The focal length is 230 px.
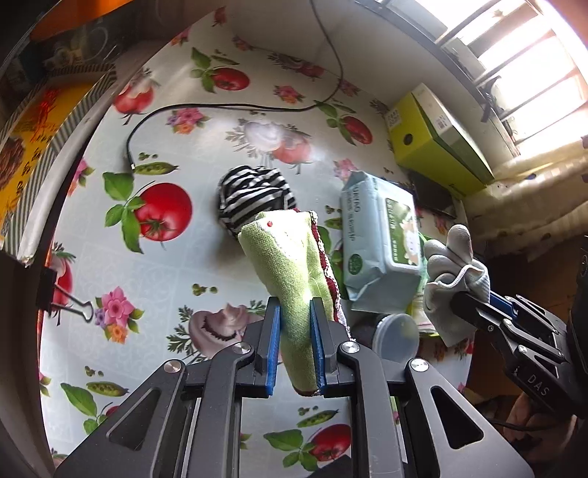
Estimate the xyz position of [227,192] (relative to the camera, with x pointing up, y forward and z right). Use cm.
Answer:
(5.7, 22.4, -6.8)

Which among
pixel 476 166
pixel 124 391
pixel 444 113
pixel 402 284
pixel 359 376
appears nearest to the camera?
pixel 359 376

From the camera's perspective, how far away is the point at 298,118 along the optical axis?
12.58 inches

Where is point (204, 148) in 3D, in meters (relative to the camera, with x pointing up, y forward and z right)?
(0.122, 0.247, -0.109)

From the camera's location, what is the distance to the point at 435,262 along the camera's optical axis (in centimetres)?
13.6

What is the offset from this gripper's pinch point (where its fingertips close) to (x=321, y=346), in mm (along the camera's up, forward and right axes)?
(-4, -48, 12)

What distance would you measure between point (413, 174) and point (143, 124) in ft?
1.552

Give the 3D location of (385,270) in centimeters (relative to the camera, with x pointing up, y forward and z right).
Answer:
(-2.6, 22.7, 10.0)

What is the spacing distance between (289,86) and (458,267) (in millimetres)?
391

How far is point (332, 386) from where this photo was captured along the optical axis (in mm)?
65

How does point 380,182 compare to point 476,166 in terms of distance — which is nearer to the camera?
point 380,182

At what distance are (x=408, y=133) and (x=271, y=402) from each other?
1.606 ft

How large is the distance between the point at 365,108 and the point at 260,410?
1.840 ft

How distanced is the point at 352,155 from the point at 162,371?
0.371m

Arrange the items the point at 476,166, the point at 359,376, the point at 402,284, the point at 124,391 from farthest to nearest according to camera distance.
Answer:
the point at 476,166
the point at 402,284
the point at 124,391
the point at 359,376

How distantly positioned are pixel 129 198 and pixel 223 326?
17.5 cm

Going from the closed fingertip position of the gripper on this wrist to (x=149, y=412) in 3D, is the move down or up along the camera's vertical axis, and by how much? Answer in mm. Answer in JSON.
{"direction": "down", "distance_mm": 19}

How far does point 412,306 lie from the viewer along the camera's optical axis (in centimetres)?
27.3

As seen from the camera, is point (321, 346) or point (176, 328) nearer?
point (321, 346)

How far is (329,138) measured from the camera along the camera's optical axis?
1.092 feet

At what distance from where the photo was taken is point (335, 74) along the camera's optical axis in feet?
1.273

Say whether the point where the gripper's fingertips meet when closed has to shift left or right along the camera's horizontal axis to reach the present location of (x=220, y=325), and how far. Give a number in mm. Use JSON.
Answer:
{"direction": "left", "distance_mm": 73}

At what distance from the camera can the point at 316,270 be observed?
0.137 metres

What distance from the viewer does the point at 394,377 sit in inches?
2.60

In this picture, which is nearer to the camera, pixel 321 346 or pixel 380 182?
pixel 321 346

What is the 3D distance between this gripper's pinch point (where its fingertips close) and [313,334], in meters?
0.033

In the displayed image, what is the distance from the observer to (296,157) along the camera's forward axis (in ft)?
0.971
